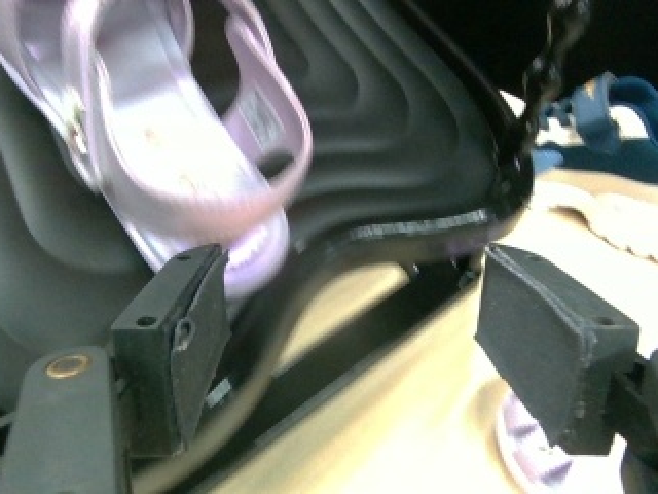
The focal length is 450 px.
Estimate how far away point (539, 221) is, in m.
0.349
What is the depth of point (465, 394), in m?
0.252
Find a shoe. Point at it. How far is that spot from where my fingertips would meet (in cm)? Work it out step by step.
Where the fingertips would meet: at (349, 276), depth: about 11.4 cm
Shoe: at (638, 159), depth: about 31.5 cm
Forward = object depth - fingertip depth = 31.5 - 11.4 = 20.1 cm
Right of the fingertips: about 22.3 cm
Down from the fingertips: about -7.0 cm
Straight-line distance = sqrt(forward^2 + right^2 + down^2) = sqrt(20.1^2 + 22.3^2 + (-7.0)^2) = 30.8 cm
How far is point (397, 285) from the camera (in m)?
0.293
